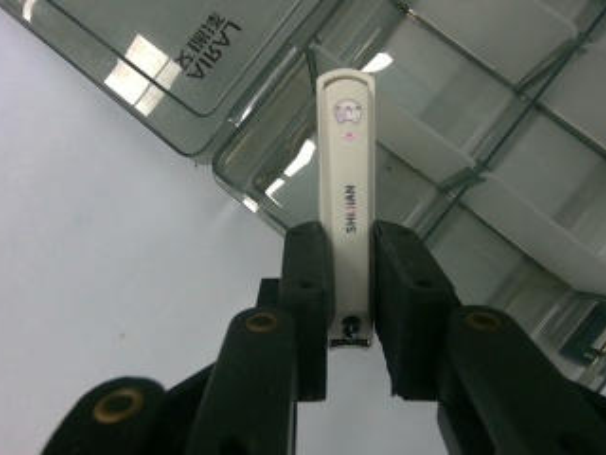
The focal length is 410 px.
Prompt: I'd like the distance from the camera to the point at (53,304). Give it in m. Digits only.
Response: 0.175

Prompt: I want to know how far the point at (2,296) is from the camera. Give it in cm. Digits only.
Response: 17.8

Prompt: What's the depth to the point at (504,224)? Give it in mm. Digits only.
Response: 143

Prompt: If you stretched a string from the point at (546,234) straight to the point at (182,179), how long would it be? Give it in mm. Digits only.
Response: 135

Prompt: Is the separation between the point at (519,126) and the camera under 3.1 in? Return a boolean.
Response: False

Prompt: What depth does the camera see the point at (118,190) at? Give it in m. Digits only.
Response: 0.174

